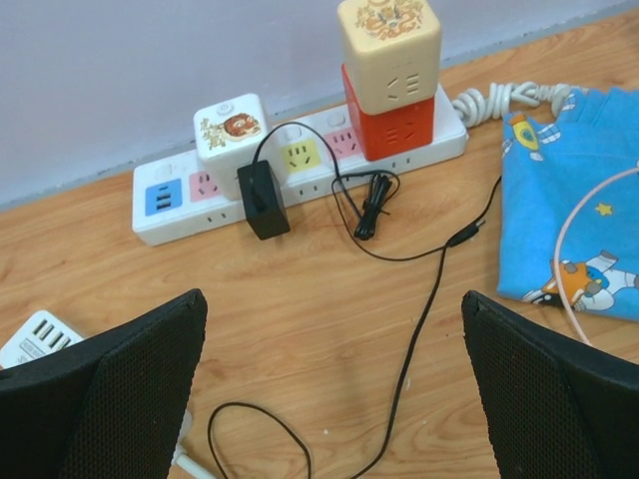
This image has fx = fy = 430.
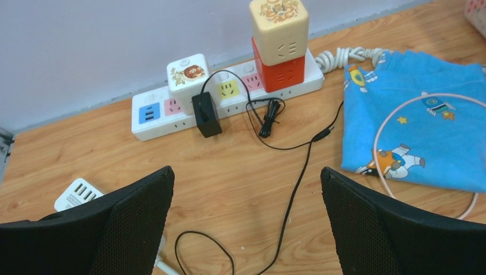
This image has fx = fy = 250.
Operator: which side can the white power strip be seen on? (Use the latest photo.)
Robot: left
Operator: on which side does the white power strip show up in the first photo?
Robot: left
